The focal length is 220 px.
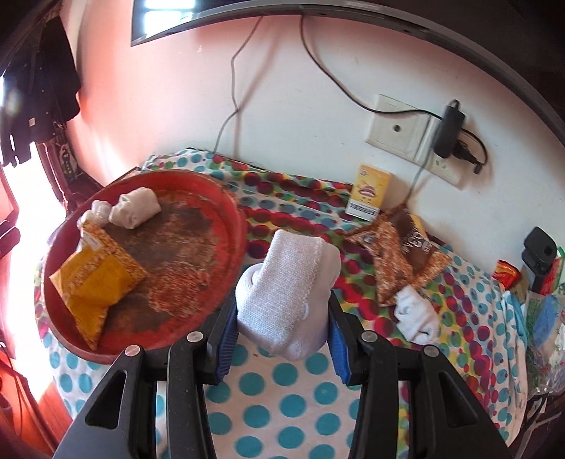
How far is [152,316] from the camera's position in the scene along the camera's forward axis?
19.8 centimetres

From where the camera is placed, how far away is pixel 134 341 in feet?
0.572

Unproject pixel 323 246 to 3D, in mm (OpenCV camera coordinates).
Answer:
(19, 3, 97)

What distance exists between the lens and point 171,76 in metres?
0.367

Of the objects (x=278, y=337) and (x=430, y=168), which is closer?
(x=278, y=337)

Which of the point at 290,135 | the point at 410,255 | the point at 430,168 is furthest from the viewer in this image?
the point at 290,135

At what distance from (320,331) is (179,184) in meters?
0.349

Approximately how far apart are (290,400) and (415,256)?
0.714 ft

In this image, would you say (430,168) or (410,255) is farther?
(430,168)

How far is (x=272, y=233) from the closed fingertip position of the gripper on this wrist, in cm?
18.2

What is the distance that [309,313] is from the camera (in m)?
0.085

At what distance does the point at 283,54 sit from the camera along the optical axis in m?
0.258

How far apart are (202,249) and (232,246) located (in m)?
0.041

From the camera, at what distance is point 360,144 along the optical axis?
0.309m

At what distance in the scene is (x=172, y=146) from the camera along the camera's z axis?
521 millimetres

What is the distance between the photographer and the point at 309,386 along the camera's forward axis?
17.3 cm

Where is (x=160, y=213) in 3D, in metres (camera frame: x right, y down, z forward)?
(-0.196, -0.043, 0.308)

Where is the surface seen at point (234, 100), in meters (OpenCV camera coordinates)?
(-0.093, -0.272, 0.354)

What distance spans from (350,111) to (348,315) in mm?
310

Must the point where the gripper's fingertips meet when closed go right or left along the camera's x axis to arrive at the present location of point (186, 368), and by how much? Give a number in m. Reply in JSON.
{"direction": "left", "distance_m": 0.033}

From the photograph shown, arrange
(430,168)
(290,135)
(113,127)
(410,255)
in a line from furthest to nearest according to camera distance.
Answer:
(113,127)
(290,135)
(430,168)
(410,255)

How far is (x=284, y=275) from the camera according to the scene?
0.089 m

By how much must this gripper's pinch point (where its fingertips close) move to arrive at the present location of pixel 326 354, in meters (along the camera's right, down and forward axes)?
(0.044, 0.080, 0.068)

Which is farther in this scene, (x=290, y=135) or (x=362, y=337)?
(x=290, y=135)

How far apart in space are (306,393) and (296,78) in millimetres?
422

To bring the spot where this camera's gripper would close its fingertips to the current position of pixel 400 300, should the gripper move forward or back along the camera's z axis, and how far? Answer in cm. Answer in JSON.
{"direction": "forward", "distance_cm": 8.3}

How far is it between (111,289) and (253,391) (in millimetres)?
185
